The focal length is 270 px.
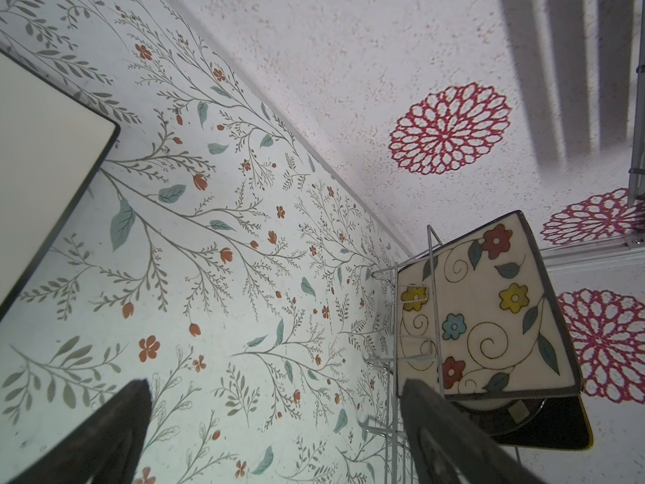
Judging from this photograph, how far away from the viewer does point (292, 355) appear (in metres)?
0.308

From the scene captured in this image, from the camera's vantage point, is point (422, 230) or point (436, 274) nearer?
point (436, 274)

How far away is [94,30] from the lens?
0.670 ft

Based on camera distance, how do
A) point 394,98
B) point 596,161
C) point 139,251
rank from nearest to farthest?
point 139,251
point 394,98
point 596,161

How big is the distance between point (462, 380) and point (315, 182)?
1.026 feet

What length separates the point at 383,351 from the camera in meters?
0.487

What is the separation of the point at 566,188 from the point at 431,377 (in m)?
0.446

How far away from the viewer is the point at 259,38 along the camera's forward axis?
358 millimetres

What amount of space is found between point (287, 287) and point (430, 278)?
0.838 feet

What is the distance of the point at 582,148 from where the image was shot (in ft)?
1.672

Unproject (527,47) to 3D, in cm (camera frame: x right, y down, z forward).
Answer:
(24.7, -22.5, 38.4)

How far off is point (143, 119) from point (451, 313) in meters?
0.434

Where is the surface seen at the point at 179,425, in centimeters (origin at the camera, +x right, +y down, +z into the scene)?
(-11.0, 13.2, 19.2)

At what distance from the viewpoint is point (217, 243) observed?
25.9cm

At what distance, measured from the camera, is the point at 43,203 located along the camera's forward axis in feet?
0.428

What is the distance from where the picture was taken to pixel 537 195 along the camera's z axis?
0.605 metres

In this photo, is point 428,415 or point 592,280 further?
point 592,280

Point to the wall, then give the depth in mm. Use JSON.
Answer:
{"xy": [540, 63], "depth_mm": 400}
